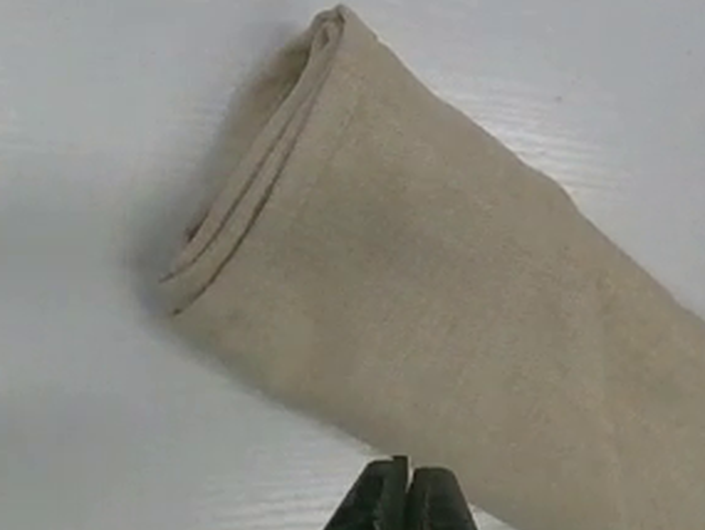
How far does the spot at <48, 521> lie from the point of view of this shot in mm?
The camera is 249 millimeters from the spot at <48, 521>.
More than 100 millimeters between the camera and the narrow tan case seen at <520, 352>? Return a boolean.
true
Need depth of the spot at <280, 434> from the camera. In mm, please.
The spot at <280, 434> sits about 269 millimeters away.
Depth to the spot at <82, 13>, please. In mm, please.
The camera is 247 millimeters from the spot at <82, 13>.
